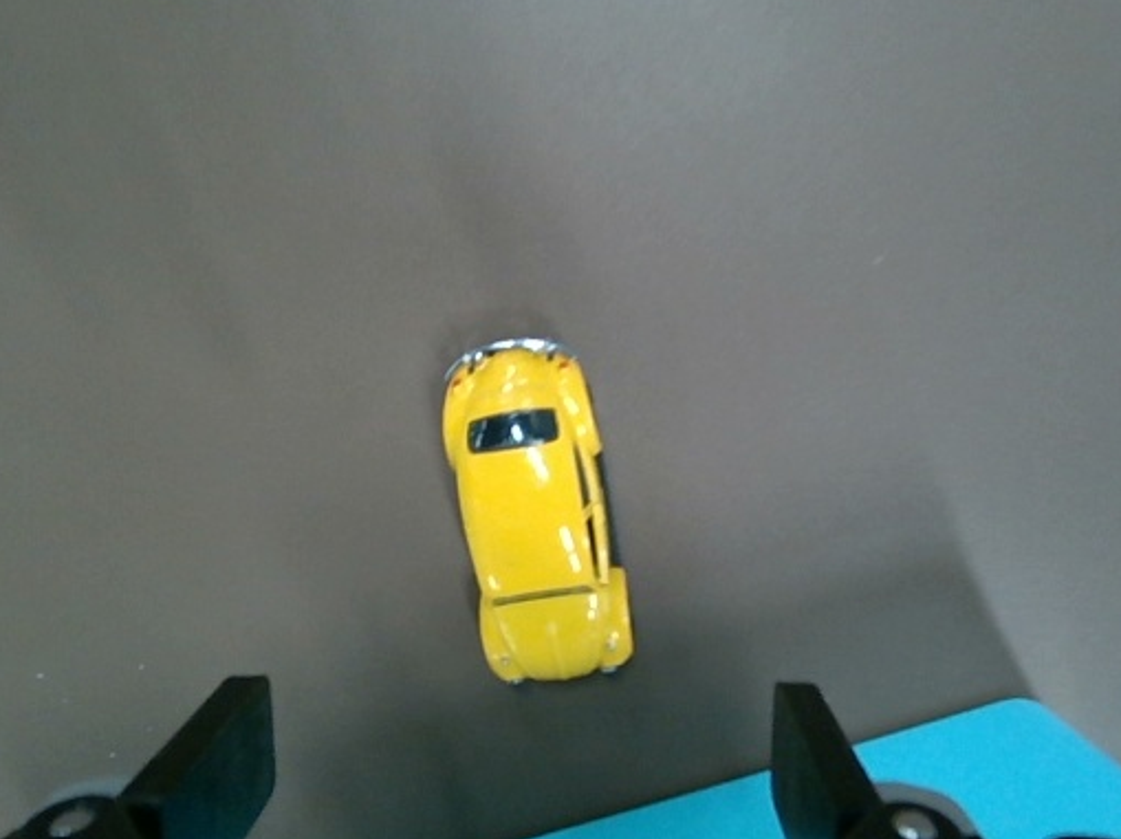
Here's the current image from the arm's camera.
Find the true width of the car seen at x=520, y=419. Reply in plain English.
Best guess: 4.3 cm.

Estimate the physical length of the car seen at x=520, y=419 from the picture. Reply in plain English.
10.7 cm or so.

